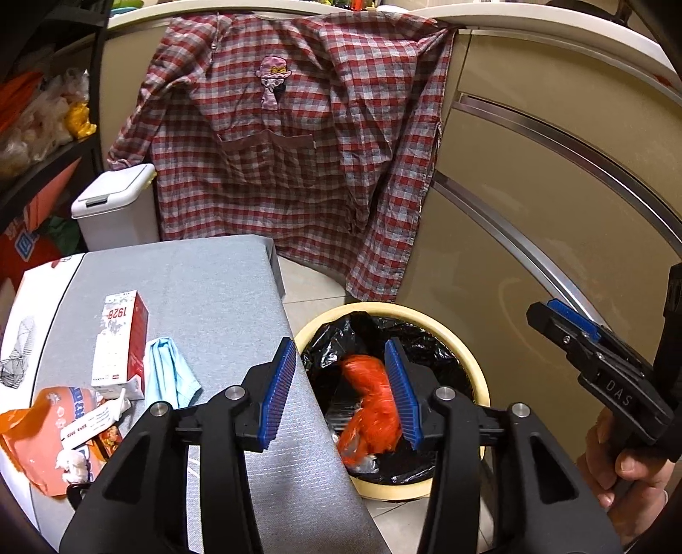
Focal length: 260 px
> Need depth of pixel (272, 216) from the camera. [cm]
About 78.1 cm.
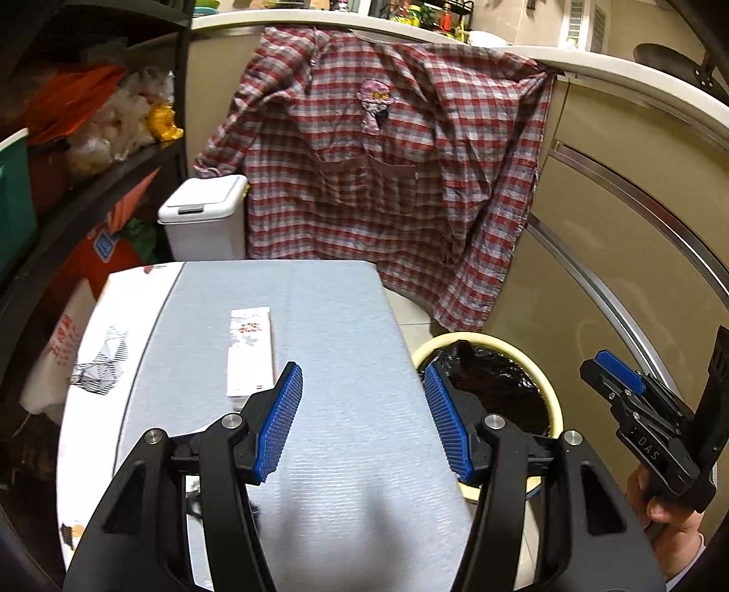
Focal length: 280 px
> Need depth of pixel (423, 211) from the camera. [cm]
About 72.9 cm.
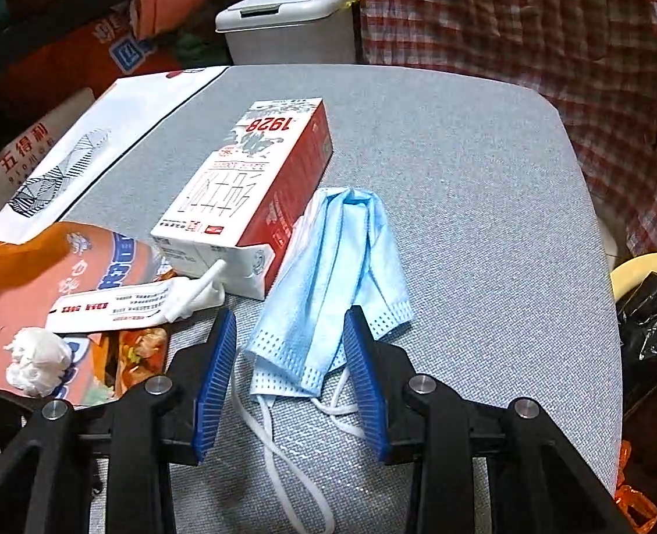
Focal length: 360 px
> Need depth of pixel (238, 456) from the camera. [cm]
About 12.0 cm.
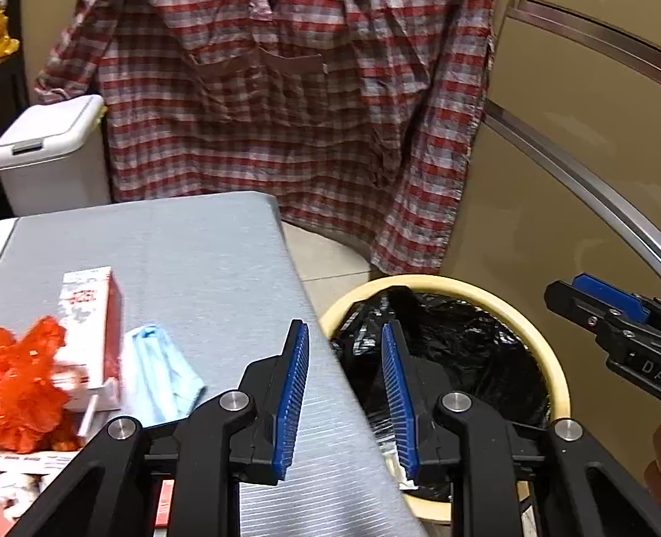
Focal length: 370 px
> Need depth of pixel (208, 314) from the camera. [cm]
About 32.1 cm.
